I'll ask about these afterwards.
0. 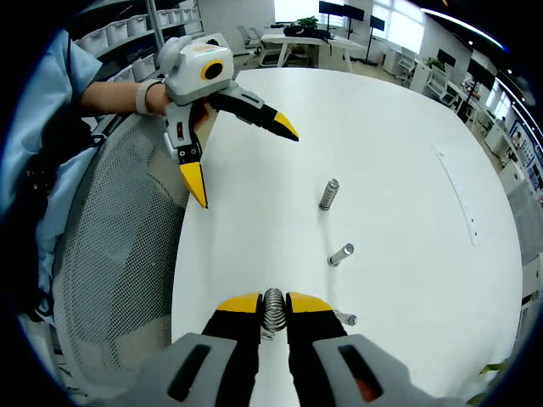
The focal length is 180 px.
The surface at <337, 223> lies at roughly 24.5 cm from the camera.
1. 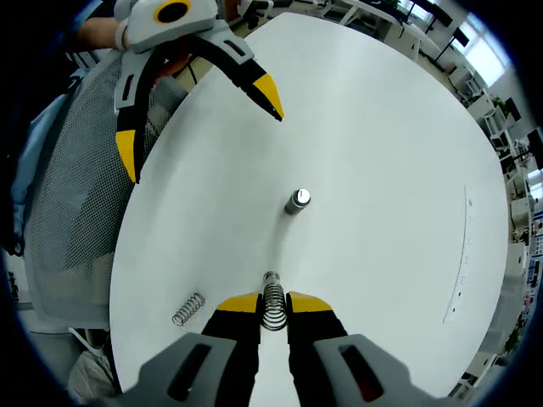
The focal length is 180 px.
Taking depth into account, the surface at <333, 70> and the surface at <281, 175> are 24.7 cm apart.
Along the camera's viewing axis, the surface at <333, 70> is 24.8 cm out.
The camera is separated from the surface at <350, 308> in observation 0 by 18.9 cm.
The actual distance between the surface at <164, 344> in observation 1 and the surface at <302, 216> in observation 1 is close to 26.1 cm.
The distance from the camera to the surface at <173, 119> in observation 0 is 16.2 cm.
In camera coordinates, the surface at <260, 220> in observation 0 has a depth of 25.1 cm.
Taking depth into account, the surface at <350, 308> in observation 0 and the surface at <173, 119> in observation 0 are 31.5 cm apart.
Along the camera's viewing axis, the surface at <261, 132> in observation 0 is 34.2 cm out.
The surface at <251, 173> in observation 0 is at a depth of 29.2 cm.
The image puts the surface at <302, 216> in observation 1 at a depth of 19.8 cm.
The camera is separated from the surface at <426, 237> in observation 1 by 20.0 cm.
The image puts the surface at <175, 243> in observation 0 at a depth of 27.6 cm.
